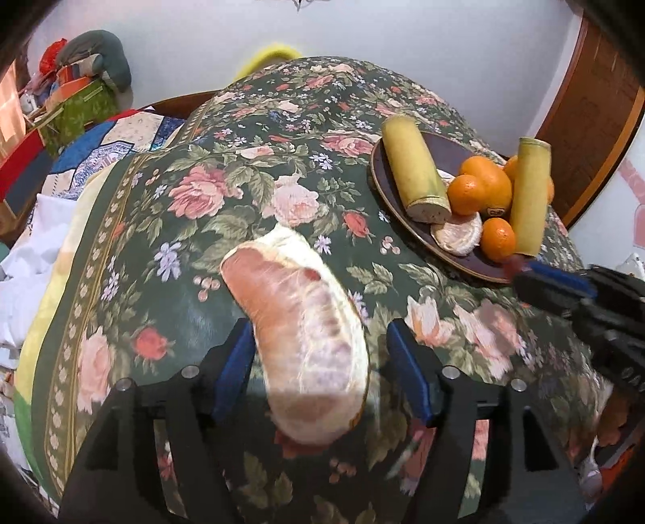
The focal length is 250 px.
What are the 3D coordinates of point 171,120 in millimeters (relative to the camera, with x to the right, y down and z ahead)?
(-500, -458, 608)

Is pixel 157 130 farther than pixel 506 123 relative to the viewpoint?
No

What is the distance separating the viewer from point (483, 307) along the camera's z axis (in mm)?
148

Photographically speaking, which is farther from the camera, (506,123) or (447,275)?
(506,123)

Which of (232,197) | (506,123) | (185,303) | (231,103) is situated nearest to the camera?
(185,303)

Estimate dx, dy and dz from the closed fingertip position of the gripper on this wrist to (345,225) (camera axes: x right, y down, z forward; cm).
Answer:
(1.6, -5.9, 3.9)

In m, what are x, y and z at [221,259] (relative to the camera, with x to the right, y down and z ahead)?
(-0.058, 0.000, 0.134)

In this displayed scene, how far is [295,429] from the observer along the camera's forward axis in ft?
0.294

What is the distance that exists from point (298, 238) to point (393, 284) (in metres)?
0.065

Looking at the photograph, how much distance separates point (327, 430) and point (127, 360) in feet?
0.348

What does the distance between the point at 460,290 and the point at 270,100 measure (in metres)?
0.435

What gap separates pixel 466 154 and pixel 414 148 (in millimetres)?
122

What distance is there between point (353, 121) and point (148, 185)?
0.984 ft

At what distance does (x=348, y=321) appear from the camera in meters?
0.113

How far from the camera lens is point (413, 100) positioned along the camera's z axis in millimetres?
450

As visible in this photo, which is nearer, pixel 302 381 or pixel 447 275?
pixel 302 381

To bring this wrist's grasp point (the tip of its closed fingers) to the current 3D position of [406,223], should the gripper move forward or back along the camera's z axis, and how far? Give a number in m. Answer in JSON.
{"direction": "forward", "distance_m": 0.036}

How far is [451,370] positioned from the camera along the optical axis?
73 mm

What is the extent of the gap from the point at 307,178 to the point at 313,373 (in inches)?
5.64

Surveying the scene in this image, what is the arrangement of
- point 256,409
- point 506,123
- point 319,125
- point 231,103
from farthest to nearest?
point 506,123 > point 231,103 > point 319,125 > point 256,409

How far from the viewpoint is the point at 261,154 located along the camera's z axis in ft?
0.628

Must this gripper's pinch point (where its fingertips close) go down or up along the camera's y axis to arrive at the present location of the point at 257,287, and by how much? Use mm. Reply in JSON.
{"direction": "up", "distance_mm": 21}

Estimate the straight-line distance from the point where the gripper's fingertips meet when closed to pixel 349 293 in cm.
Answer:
2.5

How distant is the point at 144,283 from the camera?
116 mm

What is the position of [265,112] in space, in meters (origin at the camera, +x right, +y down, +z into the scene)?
(-0.087, -0.222, 0.319)

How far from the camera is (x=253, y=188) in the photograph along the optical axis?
6.67 inches

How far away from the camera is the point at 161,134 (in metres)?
0.575
